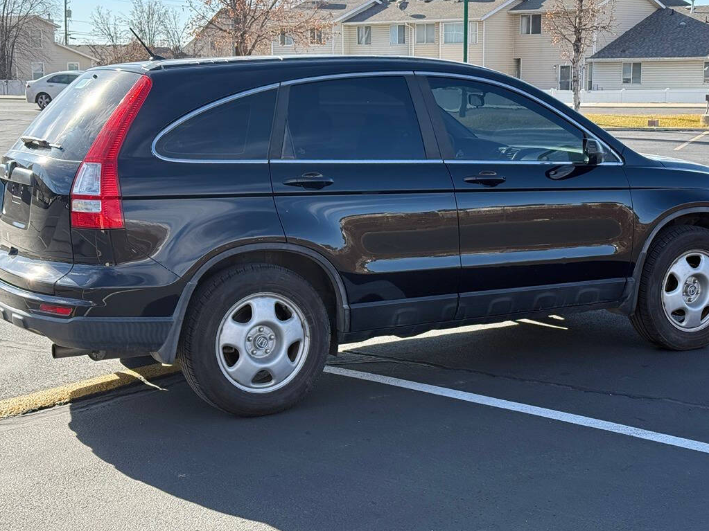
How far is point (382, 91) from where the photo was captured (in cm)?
550

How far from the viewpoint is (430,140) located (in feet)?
18.1

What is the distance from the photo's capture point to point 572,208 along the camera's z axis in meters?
5.84

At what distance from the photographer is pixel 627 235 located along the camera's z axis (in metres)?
6.06

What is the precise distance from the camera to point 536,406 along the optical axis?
5.34 m

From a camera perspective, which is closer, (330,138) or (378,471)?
(378,471)

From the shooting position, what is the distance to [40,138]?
17.3 ft

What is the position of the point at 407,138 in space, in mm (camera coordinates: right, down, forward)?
(296, -715, 5464)

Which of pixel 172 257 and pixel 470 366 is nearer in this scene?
pixel 172 257

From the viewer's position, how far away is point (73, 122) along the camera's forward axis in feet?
16.7

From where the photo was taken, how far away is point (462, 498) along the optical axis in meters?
4.16

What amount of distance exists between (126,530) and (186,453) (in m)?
0.83

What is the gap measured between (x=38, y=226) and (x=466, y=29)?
79.0ft

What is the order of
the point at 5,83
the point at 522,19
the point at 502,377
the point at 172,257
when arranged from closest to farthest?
the point at 172,257 → the point at 502,377 → the point at 522,19 → the point at 5,83

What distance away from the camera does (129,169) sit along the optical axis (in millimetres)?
4748

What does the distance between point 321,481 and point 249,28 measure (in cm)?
2054

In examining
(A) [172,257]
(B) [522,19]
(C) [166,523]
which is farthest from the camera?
(B) [522,19]

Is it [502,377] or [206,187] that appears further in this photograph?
[502,377]

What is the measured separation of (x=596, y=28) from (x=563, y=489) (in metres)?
42.3

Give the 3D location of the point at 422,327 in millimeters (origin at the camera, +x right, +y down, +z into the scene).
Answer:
(386, 354, 5529)

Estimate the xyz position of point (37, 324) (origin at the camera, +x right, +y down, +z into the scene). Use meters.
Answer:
(-1.56, 0.29, 4.86)

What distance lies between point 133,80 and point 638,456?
3.12 meters

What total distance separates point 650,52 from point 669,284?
5728cm
